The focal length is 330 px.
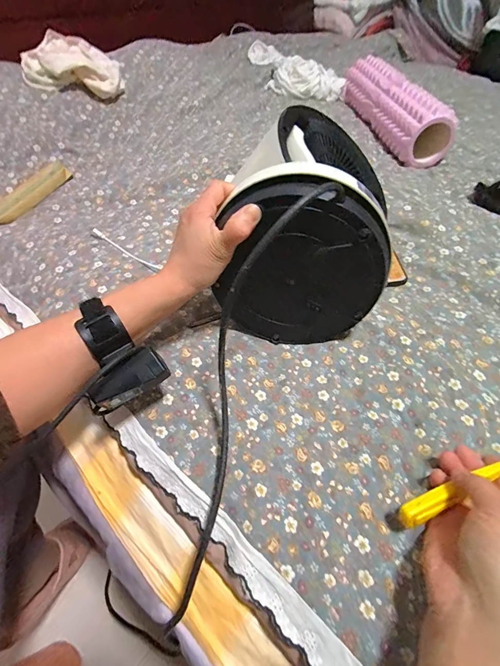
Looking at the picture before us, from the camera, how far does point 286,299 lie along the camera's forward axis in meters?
0.371

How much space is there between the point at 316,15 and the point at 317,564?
2249 mm

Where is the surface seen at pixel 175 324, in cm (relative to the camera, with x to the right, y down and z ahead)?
(-9.5, -1.1, 42.1)

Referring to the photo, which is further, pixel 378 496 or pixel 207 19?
pixel 207 19

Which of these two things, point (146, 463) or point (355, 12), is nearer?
point (146, 463)

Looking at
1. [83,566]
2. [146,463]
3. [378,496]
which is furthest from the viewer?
[83,566]

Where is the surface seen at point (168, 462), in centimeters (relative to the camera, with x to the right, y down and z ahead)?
(-7.8, 12.5, 32.1)

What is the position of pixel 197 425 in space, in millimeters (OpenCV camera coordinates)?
(-53, 95, 341)

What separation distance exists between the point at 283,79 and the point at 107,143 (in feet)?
1.916

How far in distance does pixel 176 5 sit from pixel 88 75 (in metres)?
0.833

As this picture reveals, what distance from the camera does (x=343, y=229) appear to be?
307mm

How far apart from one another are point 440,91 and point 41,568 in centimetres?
170.2

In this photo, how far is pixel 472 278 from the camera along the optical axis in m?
0.463

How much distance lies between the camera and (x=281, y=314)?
1.259 ft

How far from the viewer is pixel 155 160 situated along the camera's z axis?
2.384 feet

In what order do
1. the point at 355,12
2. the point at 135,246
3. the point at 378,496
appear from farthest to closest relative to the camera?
1. the point at 355,12
2. the point at 135,246
3. the point at 378,496

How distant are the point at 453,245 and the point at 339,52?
1284 millimetres

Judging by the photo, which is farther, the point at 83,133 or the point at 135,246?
the point at 83,133

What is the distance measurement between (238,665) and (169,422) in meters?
0.211

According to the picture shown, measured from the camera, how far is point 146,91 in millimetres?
817

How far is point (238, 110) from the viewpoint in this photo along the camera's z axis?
2.841 feet

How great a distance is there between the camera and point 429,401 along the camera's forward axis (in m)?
0.334

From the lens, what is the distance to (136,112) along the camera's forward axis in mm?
793
